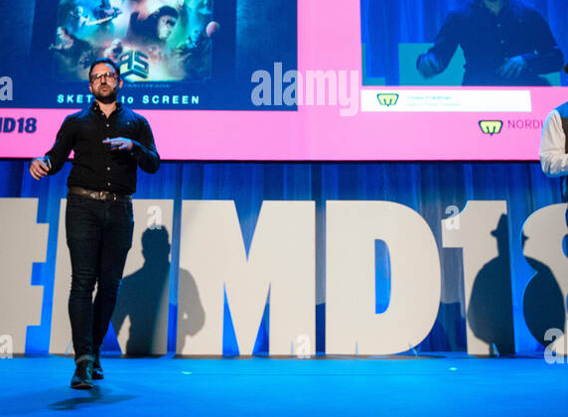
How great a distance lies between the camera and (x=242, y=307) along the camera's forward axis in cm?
504

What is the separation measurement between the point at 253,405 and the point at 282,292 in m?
2.44

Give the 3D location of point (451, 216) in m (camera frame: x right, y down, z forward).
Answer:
(1.39, 0.06, 5.40)

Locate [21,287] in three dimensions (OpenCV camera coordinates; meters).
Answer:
(-2.00, 0.59, 5.16)

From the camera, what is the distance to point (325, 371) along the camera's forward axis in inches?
155

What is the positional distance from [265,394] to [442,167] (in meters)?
3.13

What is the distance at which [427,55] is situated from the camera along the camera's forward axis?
5349 millimetres

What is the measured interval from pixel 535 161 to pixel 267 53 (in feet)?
7.69

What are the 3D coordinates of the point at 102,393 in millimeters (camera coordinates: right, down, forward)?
(-812, 823, 3084)

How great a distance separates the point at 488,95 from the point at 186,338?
3055 millimetres

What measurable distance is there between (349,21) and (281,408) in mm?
3643

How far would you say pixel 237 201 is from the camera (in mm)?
5597

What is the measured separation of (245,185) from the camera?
5.61m

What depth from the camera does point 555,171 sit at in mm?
3201

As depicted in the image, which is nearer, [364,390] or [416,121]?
[364,390]

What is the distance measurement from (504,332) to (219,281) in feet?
7.29

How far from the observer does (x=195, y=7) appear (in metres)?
5.41

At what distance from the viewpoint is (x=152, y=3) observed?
17.8 ft

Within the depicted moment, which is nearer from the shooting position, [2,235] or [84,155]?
[84,155]

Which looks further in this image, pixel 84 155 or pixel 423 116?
pixel 423 116

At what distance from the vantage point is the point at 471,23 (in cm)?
539
